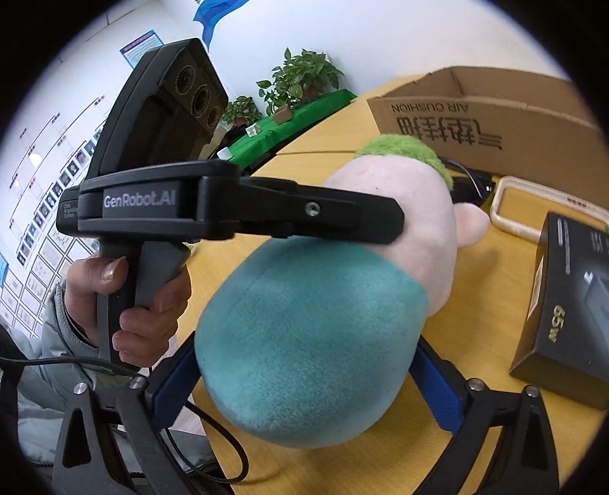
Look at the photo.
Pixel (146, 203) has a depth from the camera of 0.059 meters.
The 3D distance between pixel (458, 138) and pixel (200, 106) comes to 0.249 meters.
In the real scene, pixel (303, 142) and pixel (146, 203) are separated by 0.569 meters, point to point.
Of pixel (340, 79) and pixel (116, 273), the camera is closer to pixel (116, 273).
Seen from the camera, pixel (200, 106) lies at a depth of 0.105 meters.
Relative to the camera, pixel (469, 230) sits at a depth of 0.119 meters.
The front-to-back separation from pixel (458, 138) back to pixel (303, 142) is 0.356 meters.
